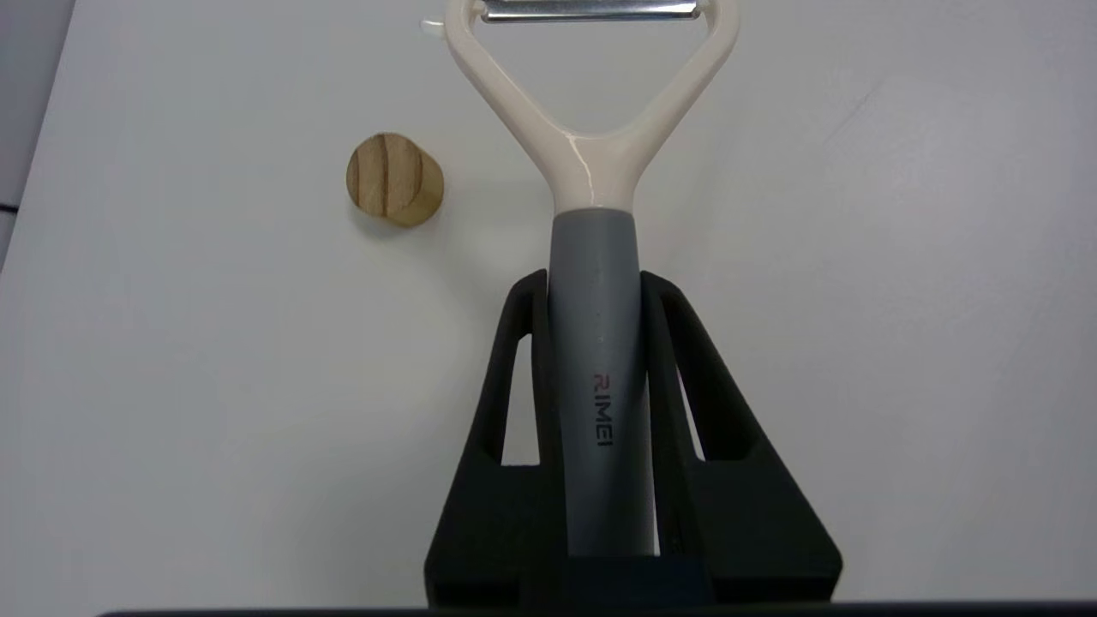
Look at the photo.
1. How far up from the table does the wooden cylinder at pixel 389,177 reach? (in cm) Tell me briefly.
It's 2.2 cm tall.
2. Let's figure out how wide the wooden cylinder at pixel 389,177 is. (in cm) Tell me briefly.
Probably around 3.7 cm.
